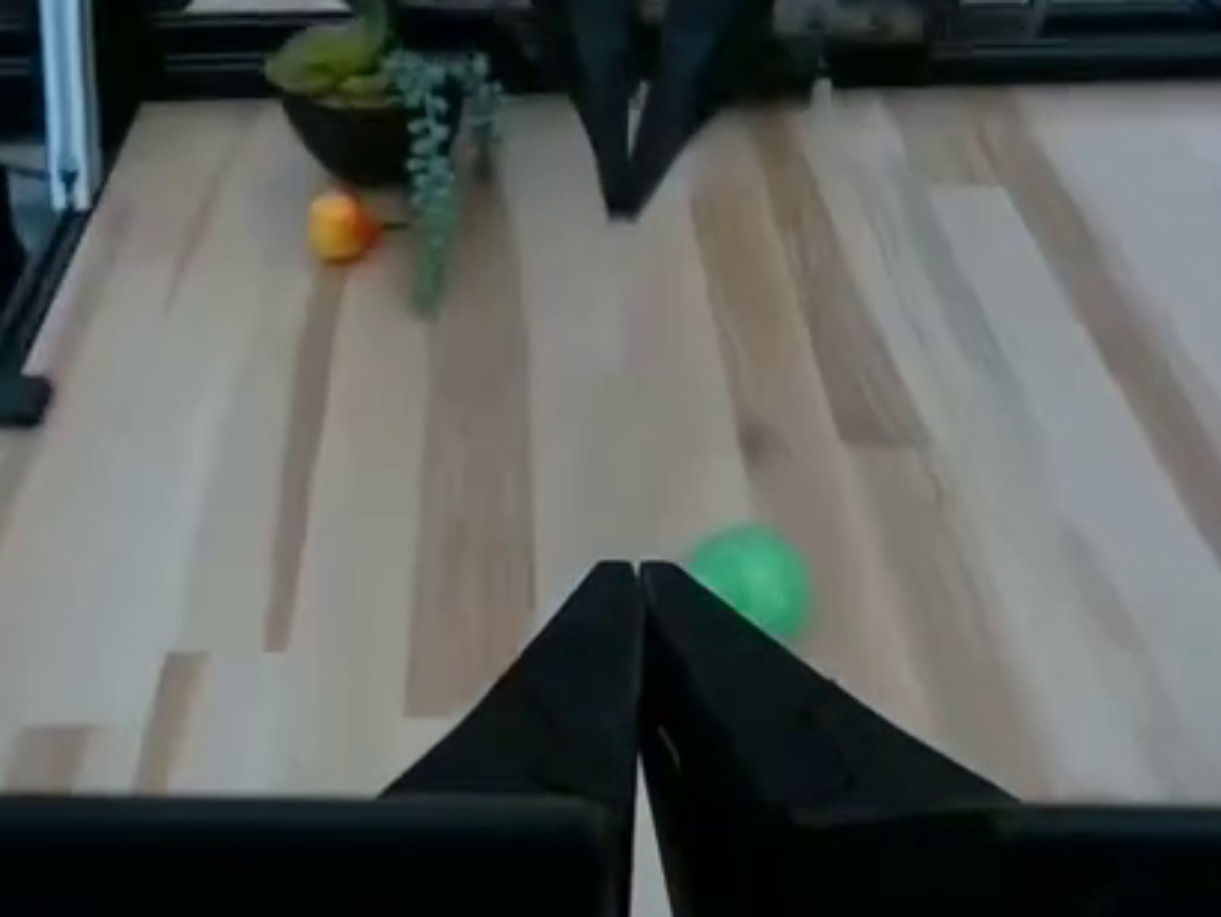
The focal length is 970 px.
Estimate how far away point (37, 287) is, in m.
0.476
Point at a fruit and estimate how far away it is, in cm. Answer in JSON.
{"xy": [343, 224], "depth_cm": 47.6}
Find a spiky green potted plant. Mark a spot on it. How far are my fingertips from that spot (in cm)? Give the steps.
Where the fingertips would meet: at (641, 600), depth ≈ 10.9 cm
Spiky green potted plant: at (382, 102), depth ≈ 47.7 cm
Forward = object depth - fingertip depth = 47.7 - 10.9 = 36.8 cm
Right of the fingertips ≈ -9.2 cm
Down from the fingertips ≈ -18.3 cm
Straight-line distance = √(forward² + right² + down²) = √(36.8² + (-9.2)² + (-18.3)²) = 42.1 cm
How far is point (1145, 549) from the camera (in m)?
0.375
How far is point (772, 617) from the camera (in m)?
0.342
